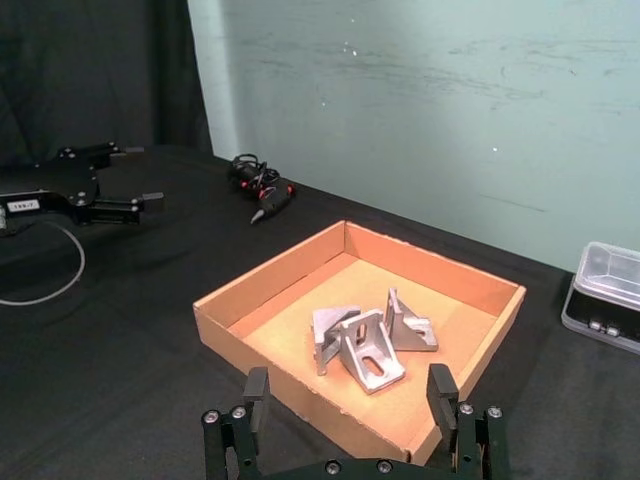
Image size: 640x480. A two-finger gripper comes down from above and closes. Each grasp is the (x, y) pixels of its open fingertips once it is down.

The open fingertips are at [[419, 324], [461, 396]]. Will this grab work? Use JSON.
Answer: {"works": false, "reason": "slips"}

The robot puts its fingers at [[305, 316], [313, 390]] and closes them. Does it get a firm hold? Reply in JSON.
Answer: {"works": false, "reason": "slips"}

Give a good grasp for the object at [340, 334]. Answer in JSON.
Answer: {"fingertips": [[359, 302], [376, 371]]}

